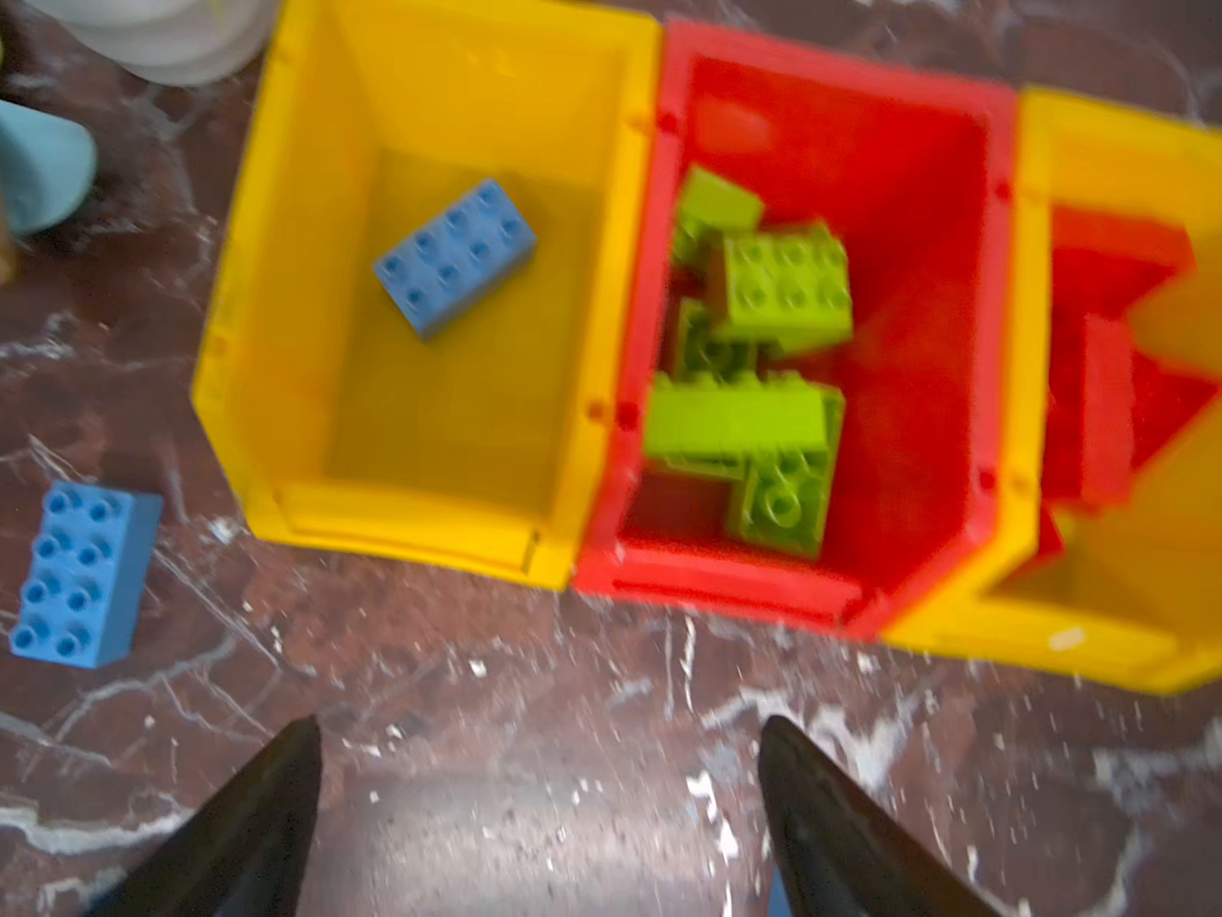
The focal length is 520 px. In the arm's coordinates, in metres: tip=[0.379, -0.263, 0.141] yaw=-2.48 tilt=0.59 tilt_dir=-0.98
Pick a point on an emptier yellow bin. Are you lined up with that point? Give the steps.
Emptier yellow bin: at (400, 447)
Going straight down, the gripper lands at: (517, 622)
Error right in the image ≈ -0.051 m
Error up in the image ≈ 0.071 m
Image right, in the arm's axes = (cos(yaw), sin(yaw)) = (cos(-2.48), sin(-2.48)) = (-0.789, -0.614)
Image up, in the arm's axes = (-sin(yaw), cos(yaw)) = (0.614, -0.789)
Move = error right × image right + error up × image up = -0.051 × (-0.789, -0.614) + 0.071 × (0.614, -0.789) = (0.084, -0.025) m
Target = tip + move = (0.379, -0.263) + (0.084, -0.025) = (0.463, -0.288) m
Length of the move = √(0.084² + (-0.025)²) = 0.088 m
Lined up (within 0.02 m)? 0.088 ≥ 0.02, so no
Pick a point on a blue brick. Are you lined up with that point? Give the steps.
Blue brick: at (100, 526)
Going straight down, the gripper lands at: (517, 622)
Error right in the image ≈ -0.165 m
Error up in the image ≈ 0.039 m
Image right, in the arm's axes = (cos(yaw), sin(yaw)) = (cos(-2.48), sin(-2.48)) = (-0.789, -0.614)
Image up, in the arm's axes = (-sin(yaw), cos(yaw)) = (0.614, -0.789)
Move = error right × image right + error up × image up = -0.165 × (-0.789, -0.614) + 0.039 × (0.614, -0.789) = (0.154, 0.071) m
Target = tip + move = (0.379, -0.263) + (0.154, 0.071) = (0.533, -0.192) m
Length of the move = √(0.154² + 0.071²) = 0.170 m
Lined up (within 0.02 m)? 0.170 ≥ 0.02, so no
